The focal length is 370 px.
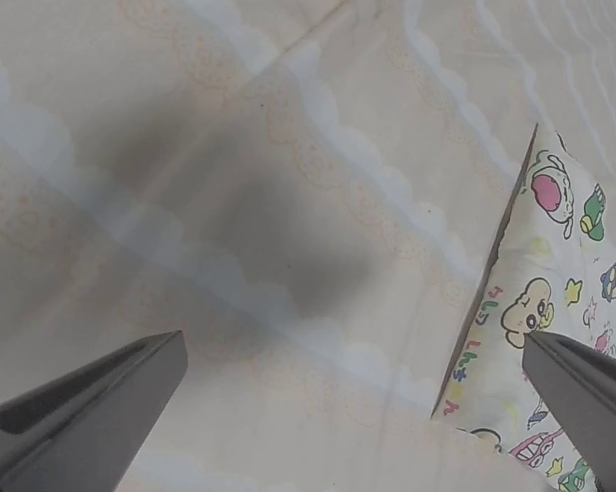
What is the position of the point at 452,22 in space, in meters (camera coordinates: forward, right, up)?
(0.181, 0.085, 0.130)

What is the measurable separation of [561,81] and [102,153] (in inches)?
13.66

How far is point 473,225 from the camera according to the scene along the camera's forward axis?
0.206 m

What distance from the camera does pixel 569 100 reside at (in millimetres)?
273

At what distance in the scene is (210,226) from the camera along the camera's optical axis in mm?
130

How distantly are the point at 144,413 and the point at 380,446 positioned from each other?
14.2cm

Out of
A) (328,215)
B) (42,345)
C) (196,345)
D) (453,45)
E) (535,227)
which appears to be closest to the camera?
(42,345)

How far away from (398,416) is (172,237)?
0.147 m

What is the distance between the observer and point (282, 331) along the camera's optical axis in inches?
5.90

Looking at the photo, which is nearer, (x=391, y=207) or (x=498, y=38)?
(x=391, y=207)

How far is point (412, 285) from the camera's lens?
0.184 m

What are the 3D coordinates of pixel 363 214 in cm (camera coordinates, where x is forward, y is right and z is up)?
(16.4, 2.5, 1.4)

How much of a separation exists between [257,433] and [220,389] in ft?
0.091

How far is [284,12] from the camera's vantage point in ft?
0.432

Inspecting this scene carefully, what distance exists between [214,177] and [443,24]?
0.157 m

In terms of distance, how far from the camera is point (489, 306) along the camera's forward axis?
0.202 meters

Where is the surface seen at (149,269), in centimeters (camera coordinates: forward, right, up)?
(12.2, -5.2, -0.9)

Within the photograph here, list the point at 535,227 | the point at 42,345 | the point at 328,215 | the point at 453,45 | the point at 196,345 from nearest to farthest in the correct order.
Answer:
the point at 42,345
the point at 196,345
the point at 328,215
the point at 453,45
the point at 535,227

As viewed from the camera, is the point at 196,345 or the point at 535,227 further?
the point at 535,227

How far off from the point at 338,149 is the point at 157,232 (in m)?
0.079

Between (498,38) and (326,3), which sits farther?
(498,38)

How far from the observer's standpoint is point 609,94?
338 mm

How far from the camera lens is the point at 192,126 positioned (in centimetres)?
12.2
